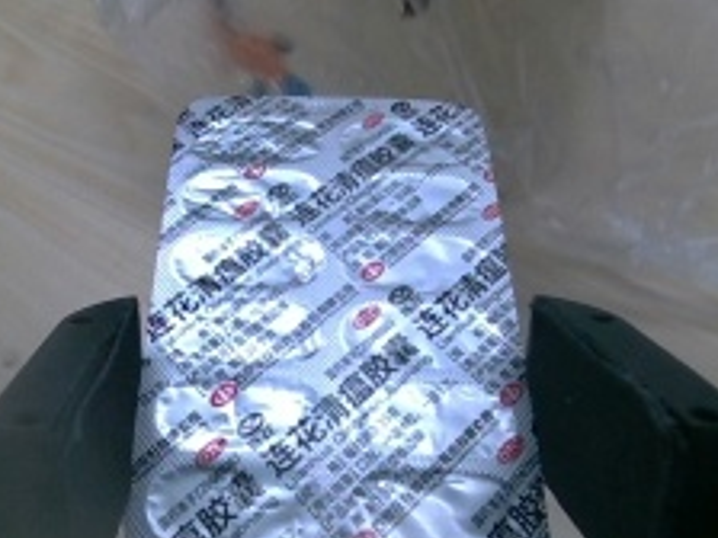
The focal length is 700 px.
The estimated depth of the silver blister pack near 334,331 from the camera is 9.2 cm.
From pixel 350,520 to pixel 347,309 it is 2.7 cm.
From pixel 514,510 to the silver blister pack near 334,331 it is 3.1 cm.
Between pixel 379,65 and pixel 1,283, the one lying at greater depth is pixel 1,283.
The depth at pixel 514,510 is 8.5 cm.
distance from pixel 379,65 to pixel 530,187 is roughly 5.7 cm
Seen from the camera, of pixel 350,520 and pixel 59,248 the further one is pixel 59,248.
